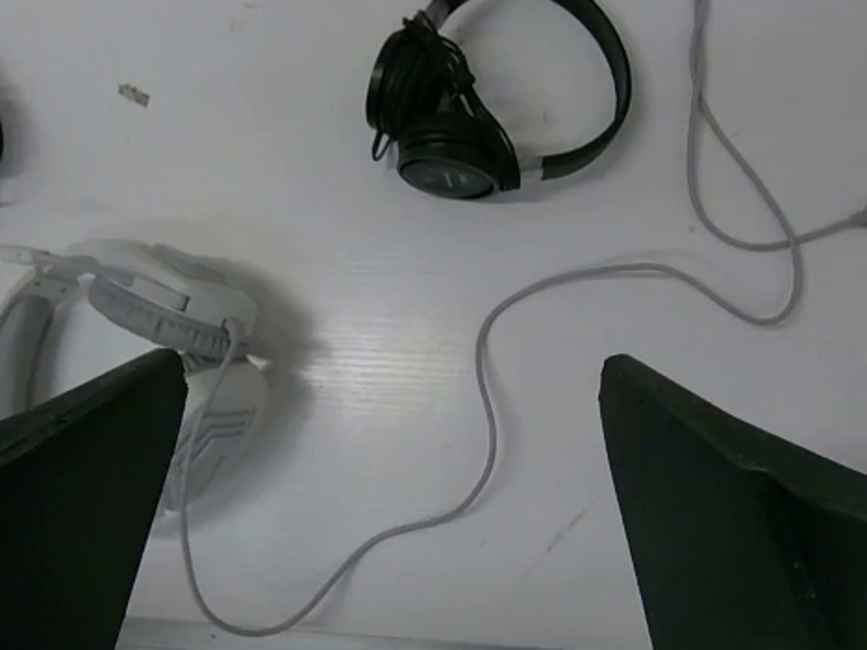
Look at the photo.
Input: If the robot grabbed the pale ear cup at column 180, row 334 when it meant to grab the black headset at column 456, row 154, did it err to the right or left?
Output: Left
Input: Imagine showing someone this image flipped left-to-right; which object would they see farther right, the pale ear cup or the black headset?
Output: The pale ear cup
